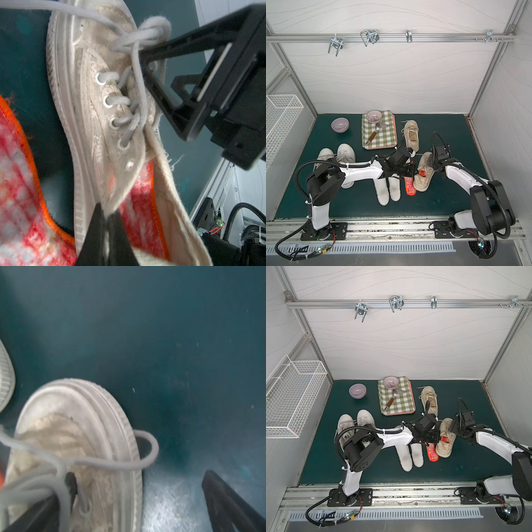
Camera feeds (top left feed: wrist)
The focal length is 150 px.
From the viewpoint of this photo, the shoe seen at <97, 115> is 4.1 inches away.
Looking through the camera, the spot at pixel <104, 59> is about 4.8 inches away.
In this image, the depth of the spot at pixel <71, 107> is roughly 4.0 inches.
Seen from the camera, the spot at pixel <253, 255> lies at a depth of 10.0 inches.
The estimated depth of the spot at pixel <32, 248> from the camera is 4.1 inches.
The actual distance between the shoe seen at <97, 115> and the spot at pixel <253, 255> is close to 12.0 inches.
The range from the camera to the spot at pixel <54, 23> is 4.0 inches.
